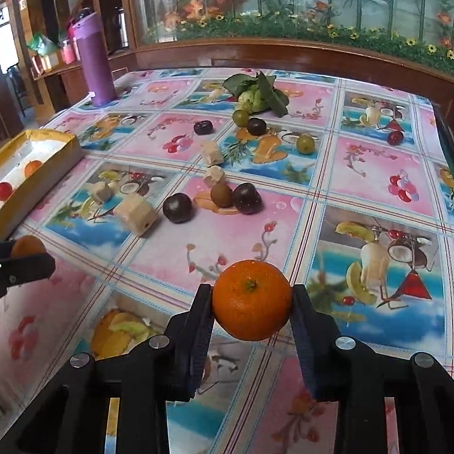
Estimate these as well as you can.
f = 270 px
Question: Please tell me whether the mandarin at 251,294 or the purple flask at 87,29 is farther from the camera.
Answer: purple flask

Question: For a 2 centimetres opening, is the mandarin at 251,294 narrow enough?
Answer: nope

Question: Q: distance between the mandarin at 251,294 and the purple flask at 87,29? I need it in centimetres. Round it. Digits only.
Answer: 61

